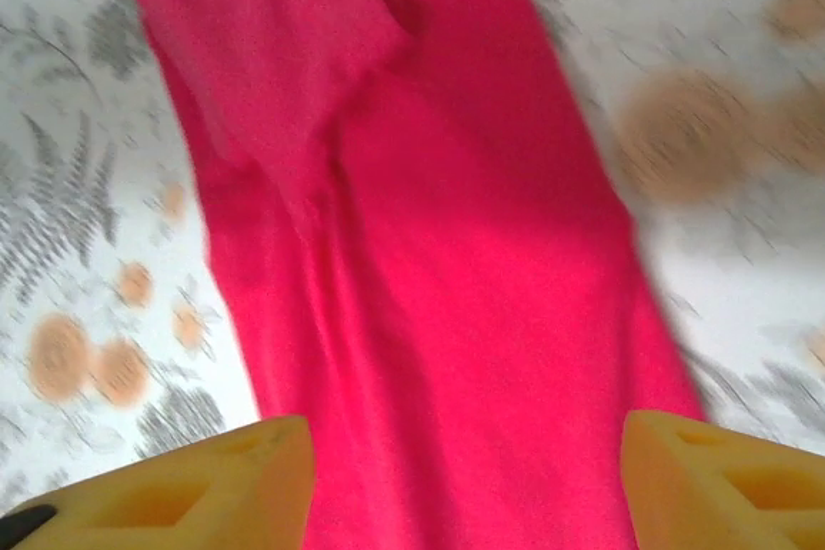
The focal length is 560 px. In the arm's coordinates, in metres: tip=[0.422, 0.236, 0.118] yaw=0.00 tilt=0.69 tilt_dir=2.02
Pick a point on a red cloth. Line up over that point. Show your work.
Red cloth: at (430, 276)
Where the gripper would land: (562, 383)
Gap right in the image ≈ -0.044 m
Gap up in the image ≈ 0.036 m
Image right, in the arm's axes = (cos(yaw), sin(yaw)) = (cos(0.00), sin(0.00)) = (1.000, 0.000)
Image up, in the arm's axes = (-sin(yaw), cos(yaw)) = (0.000, 1.000)
Move = gap right · image right + gap up · image up = -0.044 · (1.000, 0.000) + 0.036 · (0.000, 1.000) = (-0.044, 0.036) m
New position = tip + move = (0.422, 0.236) + (-0.044, 0.036) = (0.378, 0.272) m
Distance to move = √((-0.044)² + 0.036²) = 0.057 m
Lined up before moving (within 0.02 m)? 0.057 ≥ 0.02, so no
